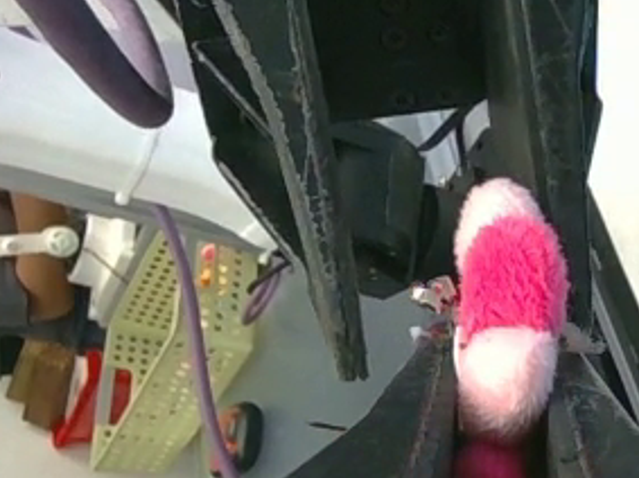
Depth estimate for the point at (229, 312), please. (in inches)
39.4
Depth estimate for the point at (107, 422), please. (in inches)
45.8
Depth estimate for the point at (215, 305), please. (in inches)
39.6
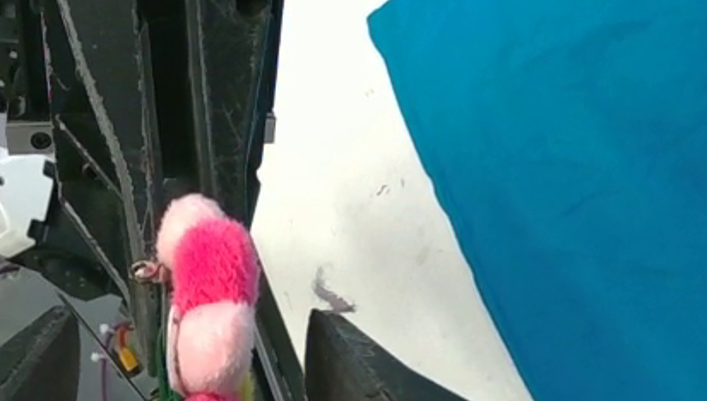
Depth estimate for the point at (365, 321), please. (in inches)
18.2
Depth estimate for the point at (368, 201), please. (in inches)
19.7
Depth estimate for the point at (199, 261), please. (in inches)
4.7
